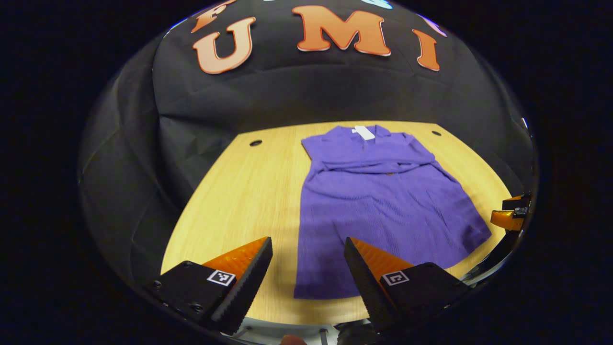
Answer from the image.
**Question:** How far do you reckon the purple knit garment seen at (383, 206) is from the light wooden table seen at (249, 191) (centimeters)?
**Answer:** 30.6 centimeters

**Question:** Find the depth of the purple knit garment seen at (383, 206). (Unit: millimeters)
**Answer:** 259 millimeters

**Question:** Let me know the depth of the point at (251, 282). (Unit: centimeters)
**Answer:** 7.4 centimeters

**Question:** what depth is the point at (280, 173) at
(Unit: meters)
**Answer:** 0.408 meters

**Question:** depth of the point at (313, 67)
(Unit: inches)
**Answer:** 18.2 inches

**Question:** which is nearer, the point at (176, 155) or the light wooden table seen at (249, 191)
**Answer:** the light wooden table seen at (249, 191)

